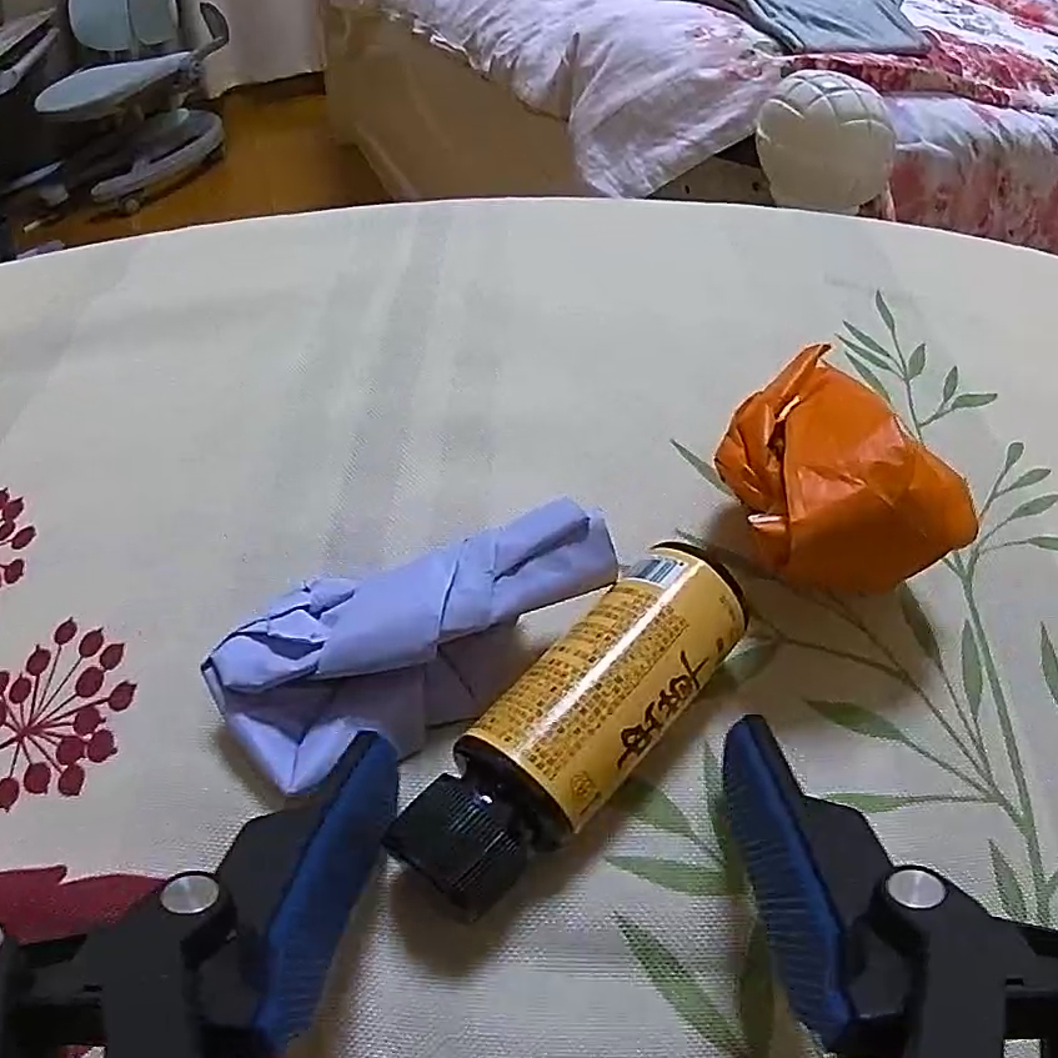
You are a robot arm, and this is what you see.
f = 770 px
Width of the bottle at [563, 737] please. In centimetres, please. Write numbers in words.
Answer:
Two centimetres.
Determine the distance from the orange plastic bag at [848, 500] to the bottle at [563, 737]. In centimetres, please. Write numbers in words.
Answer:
Six centimetres.
